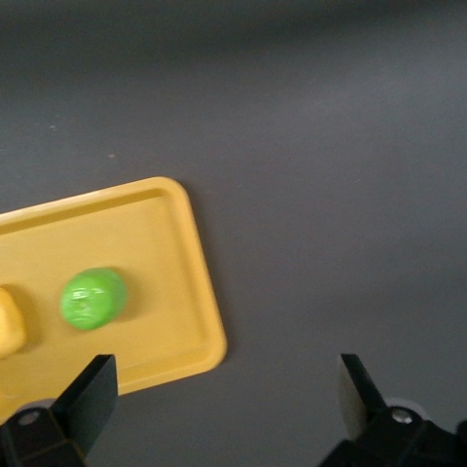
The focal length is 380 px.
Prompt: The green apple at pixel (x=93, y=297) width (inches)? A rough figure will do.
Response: about 3 in

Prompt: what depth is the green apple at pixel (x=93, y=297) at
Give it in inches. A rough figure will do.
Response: about 17 in

